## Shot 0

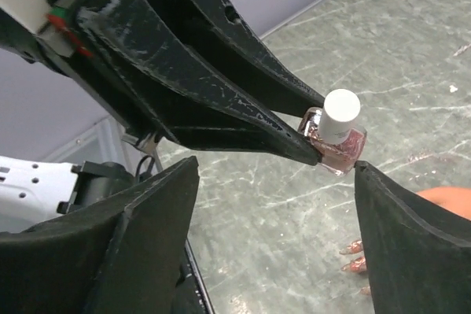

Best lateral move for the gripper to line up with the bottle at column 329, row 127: right.
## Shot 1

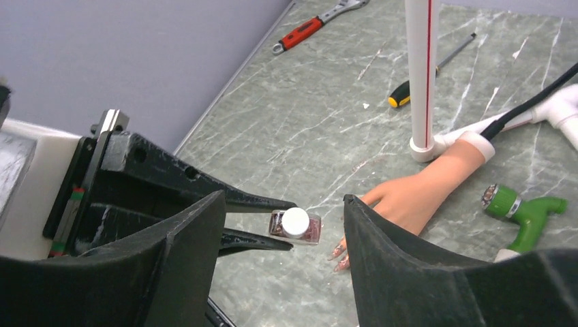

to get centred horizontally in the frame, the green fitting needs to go left.
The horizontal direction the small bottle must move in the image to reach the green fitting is right.
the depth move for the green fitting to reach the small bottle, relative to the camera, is closer
